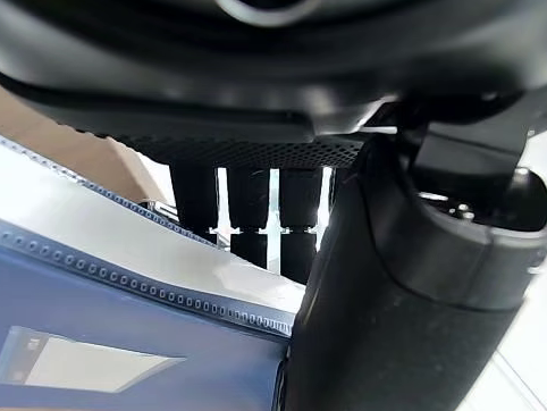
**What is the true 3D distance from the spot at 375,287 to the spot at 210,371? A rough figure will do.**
75 mm

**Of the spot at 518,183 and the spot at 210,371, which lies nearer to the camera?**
the spot at 518,183

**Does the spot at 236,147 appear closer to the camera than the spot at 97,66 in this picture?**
no

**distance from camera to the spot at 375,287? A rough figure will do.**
61 mm

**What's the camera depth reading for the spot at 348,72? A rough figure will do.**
50 mm

